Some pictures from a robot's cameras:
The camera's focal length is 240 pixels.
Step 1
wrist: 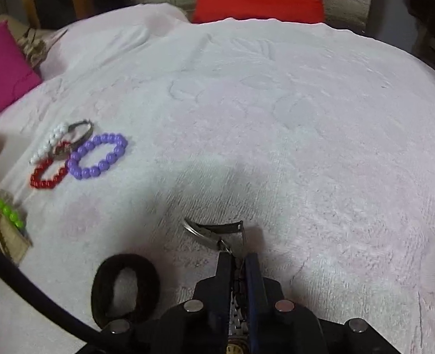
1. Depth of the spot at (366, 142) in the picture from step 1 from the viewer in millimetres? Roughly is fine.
180 mm
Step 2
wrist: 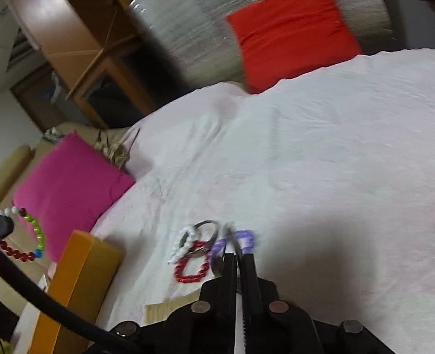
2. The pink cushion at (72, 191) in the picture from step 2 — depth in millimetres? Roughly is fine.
647 mm
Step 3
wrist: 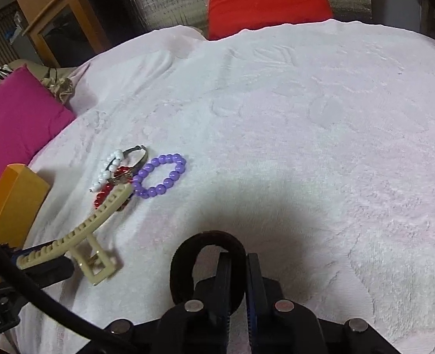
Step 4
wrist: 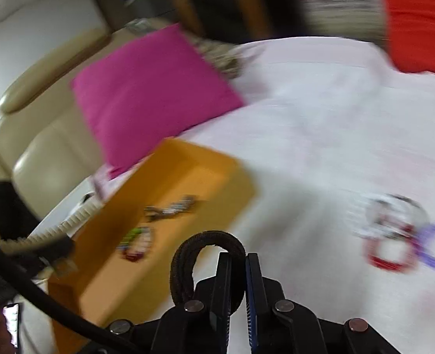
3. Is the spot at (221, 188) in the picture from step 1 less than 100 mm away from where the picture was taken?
no
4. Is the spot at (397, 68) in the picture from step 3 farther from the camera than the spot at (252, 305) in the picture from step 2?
yes
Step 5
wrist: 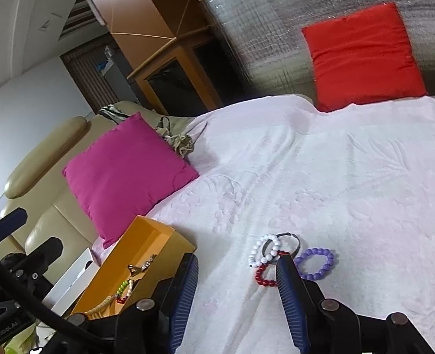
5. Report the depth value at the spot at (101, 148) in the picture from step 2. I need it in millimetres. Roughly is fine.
869 mm
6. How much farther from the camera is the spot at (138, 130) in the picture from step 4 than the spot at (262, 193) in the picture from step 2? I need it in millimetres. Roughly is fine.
238 mm
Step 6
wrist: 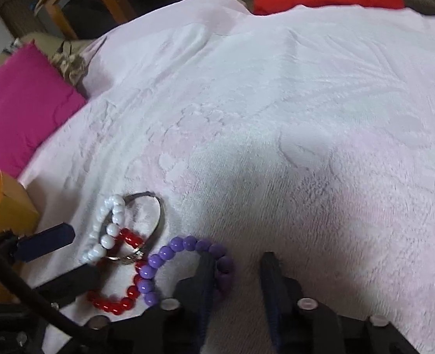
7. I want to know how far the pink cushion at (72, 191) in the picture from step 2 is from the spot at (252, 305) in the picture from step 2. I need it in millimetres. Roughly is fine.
734 mm
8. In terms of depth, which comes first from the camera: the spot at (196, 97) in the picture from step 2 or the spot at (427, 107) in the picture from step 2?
the spot at (427, 107) in the picture from step 2
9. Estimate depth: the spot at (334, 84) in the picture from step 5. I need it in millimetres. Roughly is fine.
707 mm
